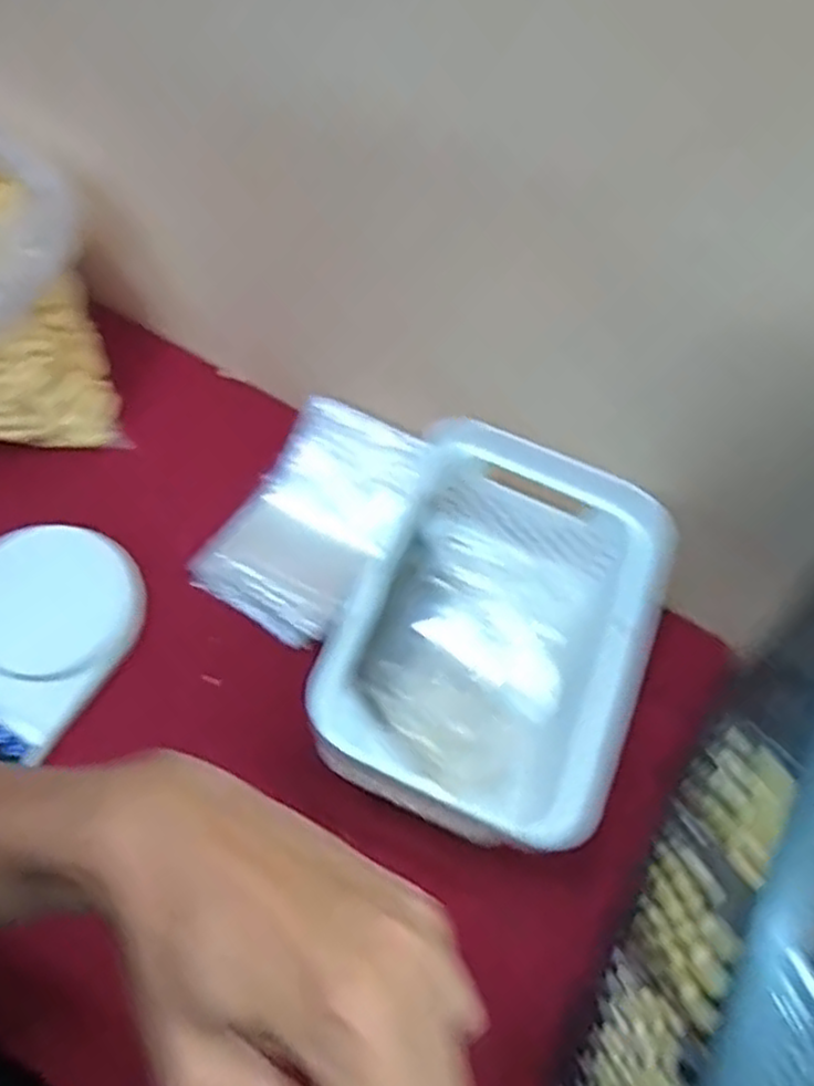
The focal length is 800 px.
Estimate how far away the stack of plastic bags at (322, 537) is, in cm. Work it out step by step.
Edges: (376, 418), (246, 616)
True size ~ 18.5 cm
Apparent size = sqrt((376 - 246)**2 + (616 - 418)**2) = 237 px
Distance from the camera = focal length * true size / apparent size = 800 * 18.5 / 237 = 62.4 cm
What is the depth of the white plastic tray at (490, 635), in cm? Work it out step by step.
Edges: (577, 460), (425, 820)
True size ~ 26.6 cm
Apparent size = sqrt((577 - 425)**2 + (820 - 460)**2) = 391 px
Distance from the camera = focal length * true size / apparent size = 800 * 26.6 / 391 = 54.4 cm
